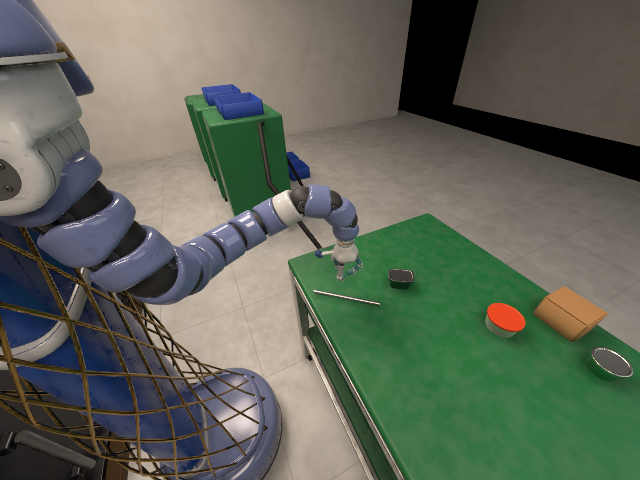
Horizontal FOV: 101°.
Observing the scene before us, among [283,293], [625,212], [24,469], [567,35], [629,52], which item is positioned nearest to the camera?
[24,469]

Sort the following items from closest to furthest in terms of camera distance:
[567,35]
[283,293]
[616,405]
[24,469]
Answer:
[616,405] < [24,469] < [283,293] < [567,35]

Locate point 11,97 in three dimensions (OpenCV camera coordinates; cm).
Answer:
(-30.1, -13.9, 25.5)

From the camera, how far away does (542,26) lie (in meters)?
4.89

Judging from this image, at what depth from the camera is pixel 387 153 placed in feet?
14.60

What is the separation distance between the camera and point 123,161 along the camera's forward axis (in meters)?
4.53

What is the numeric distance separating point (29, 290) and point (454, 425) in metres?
1.01

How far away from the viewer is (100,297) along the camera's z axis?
71.4cm

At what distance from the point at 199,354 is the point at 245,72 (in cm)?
466.0

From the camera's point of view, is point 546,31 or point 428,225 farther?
point 546,31

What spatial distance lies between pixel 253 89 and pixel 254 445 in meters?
5.21

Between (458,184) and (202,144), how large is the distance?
3461 millimetres

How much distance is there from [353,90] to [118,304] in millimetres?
6024

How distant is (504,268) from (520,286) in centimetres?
10.1

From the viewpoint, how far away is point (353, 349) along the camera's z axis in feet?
2.83

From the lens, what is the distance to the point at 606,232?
258.9cm

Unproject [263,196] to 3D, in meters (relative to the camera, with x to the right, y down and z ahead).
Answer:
(-0.594, -0.457, 2.755)

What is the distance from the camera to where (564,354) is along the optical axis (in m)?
0.82

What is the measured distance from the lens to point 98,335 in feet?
2.15

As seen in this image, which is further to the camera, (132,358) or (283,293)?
(283,293)

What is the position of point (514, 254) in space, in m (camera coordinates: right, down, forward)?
(1.781, 0.133, 2.399)

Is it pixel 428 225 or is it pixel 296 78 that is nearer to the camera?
pixel 428 225

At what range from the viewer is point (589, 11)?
4304mm
